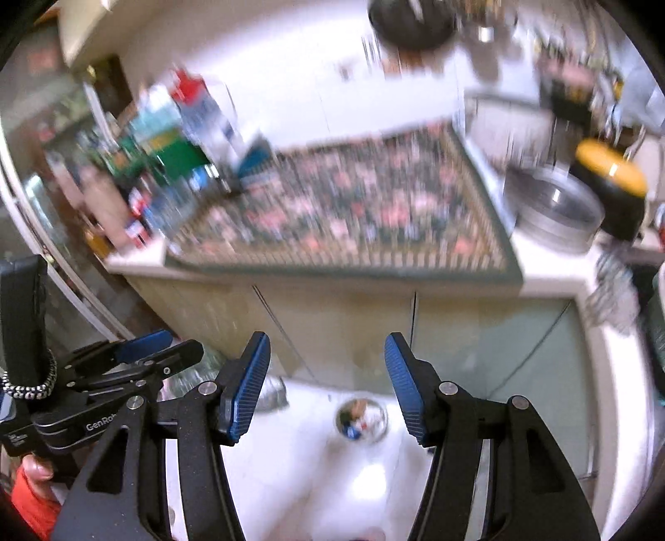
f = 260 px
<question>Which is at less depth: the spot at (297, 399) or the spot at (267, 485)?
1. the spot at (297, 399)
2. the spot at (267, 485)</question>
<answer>2</answer>
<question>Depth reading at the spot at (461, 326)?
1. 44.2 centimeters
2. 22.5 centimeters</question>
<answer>1</answer>
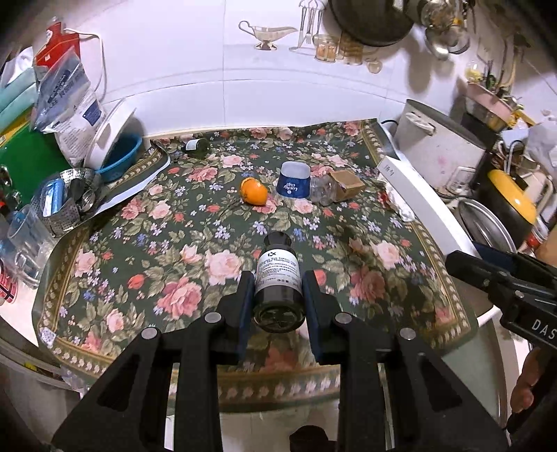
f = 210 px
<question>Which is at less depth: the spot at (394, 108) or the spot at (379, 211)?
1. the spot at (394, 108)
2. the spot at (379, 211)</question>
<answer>2</answer>
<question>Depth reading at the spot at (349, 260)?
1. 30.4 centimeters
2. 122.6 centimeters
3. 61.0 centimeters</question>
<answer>1</answer>
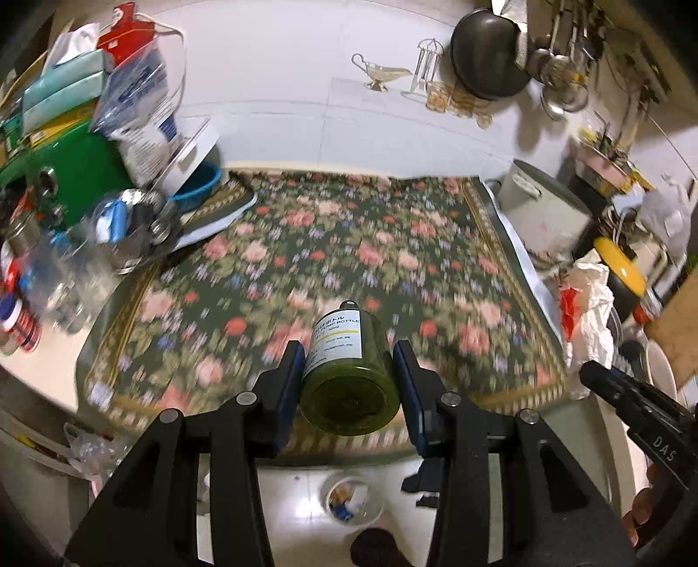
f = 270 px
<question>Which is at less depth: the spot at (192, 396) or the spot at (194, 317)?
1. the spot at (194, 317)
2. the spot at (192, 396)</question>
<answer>2</answer>
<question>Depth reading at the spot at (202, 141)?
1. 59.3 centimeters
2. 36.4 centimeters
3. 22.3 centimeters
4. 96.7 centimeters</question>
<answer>2</answer>
